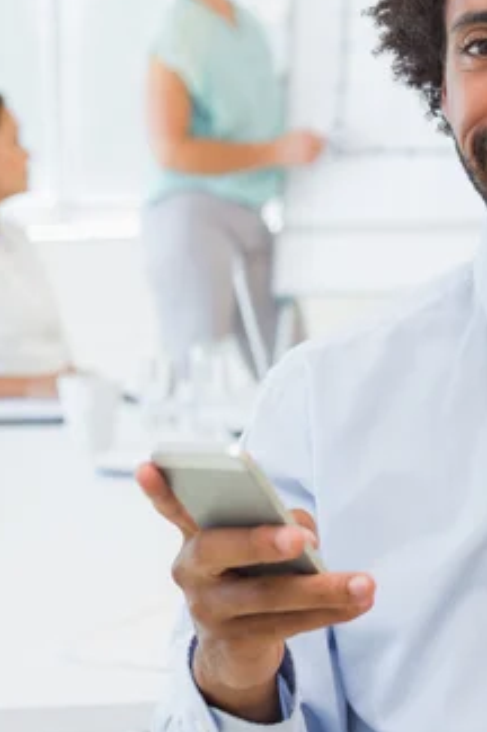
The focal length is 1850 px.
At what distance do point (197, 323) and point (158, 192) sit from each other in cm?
29

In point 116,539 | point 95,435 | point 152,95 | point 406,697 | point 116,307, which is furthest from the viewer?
point 116,307

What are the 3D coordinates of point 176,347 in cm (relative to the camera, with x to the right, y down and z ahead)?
(-14, -4, 381)

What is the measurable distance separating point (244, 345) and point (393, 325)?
113 inches

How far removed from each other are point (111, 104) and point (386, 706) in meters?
5.35

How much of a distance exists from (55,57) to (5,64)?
0.21m

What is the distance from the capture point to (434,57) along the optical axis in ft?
4.11

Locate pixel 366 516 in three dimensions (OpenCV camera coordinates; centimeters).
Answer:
(7, 9, 109)

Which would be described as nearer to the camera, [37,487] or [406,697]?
[406,697]

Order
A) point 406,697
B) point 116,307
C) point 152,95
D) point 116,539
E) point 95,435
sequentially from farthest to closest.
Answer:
point 116,307 > point 152,95 > point 95,435 > point 116,539 > point 406,697

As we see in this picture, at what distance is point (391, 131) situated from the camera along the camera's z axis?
373 cm

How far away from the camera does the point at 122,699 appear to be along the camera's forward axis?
4.09ft

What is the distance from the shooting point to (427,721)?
1043mm

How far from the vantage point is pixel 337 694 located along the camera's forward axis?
1.08m

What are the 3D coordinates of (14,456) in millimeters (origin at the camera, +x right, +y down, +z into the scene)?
(-296, 117, 2412)

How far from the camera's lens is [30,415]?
2.82 meters

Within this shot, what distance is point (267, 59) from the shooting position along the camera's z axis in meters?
3.81

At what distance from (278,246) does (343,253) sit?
0.50 ft

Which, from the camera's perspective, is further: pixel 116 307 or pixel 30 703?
pixel 116 307

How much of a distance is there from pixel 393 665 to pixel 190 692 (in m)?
0.12

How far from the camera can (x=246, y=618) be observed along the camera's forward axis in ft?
3.01

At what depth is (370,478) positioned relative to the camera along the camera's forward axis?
3.58ft

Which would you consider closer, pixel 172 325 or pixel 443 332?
pixel 443 332
